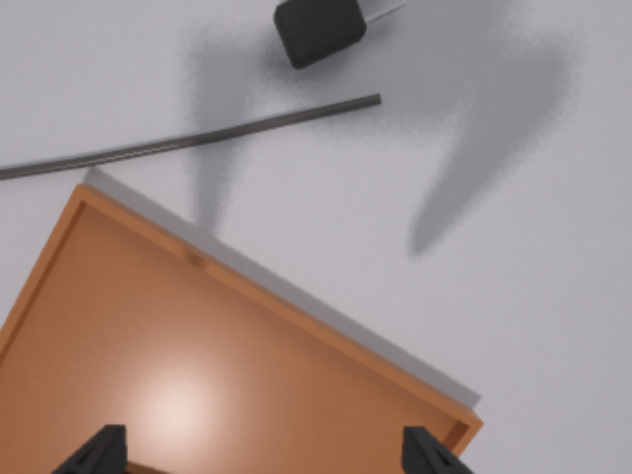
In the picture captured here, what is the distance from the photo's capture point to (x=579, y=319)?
0.810 feet

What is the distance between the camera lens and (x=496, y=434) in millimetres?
251

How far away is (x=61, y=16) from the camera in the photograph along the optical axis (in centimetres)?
20.9

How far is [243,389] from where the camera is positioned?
0.233m

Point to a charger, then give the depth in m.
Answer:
(326, 18), 0.203 m

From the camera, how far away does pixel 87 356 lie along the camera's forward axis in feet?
0.735

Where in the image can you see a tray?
[192,427]

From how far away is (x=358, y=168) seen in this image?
0.749 ft
